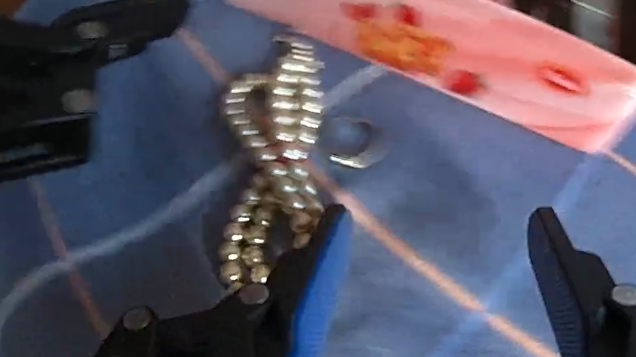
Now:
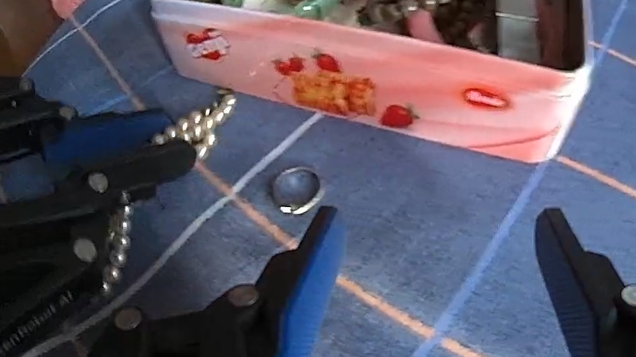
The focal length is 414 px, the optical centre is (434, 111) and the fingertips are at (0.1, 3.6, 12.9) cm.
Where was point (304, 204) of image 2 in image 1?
[353, 155]
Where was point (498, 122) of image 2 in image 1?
[566, 106]
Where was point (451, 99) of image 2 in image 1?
[527, 74]
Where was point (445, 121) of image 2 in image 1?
[514, 96]
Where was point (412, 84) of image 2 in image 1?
[492, 52]
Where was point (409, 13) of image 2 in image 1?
out of view
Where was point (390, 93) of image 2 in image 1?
[465, 58]
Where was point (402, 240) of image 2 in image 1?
[455, 209]
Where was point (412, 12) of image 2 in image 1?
out of view
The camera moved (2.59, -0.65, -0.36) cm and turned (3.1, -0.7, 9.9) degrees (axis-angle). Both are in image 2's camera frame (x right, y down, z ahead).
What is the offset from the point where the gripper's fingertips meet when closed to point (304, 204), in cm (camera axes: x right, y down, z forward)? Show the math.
In image 1: (353, 155)
Lens distortion: too large to triangulate
Depth ~ 14.2 cm
Right of the camera ~ -4.7 cm
Down from the camera ~ 3.3 cm
Offset = (right, down, depth) - fingertips = (-4.7, 3.3, 14.2) - (0.1, 3.6, 12.9) = (-4.8, -0.3, 1.3) cm
Would closing now pinch that exact spot? maybe
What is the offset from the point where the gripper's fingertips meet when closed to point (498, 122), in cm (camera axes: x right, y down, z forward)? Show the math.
In image 1: (566, 106)
Lens distortion: small
Corrected for the turn = (566, 106) rotated by (-3.1, 0.7, -9.9) degrees = (571, 105)
Parallax in x = 571 - 498 = 73 px
Pixels from centre = 571 - 434 = 137 px
Depth = (focal length * move right - pixels from centre * move ahead) / parallax = (414 * 2.59 - 137 * (-0.36)) / 73 = (1072.26 - (-49.32)) / 73 = 1121.58 / 73 = 15.4 cm
Right of the camera = (x - centre x) * depth / focal length = (498 - 434) * 15.4 / 414 = 2.4 cm
Down from the camera = (y - centre y) * depth / focal length = (122 - 111) * 15.4 / 414 = 0.4 cm
Offset = (right, down, depth) - fingertips = (2.4, 0.4, 15.4) - (0.1, 3.6, 12.9) = (2.3, -3.2, 2.5) cm
Would closing now pinch that exact spot? no
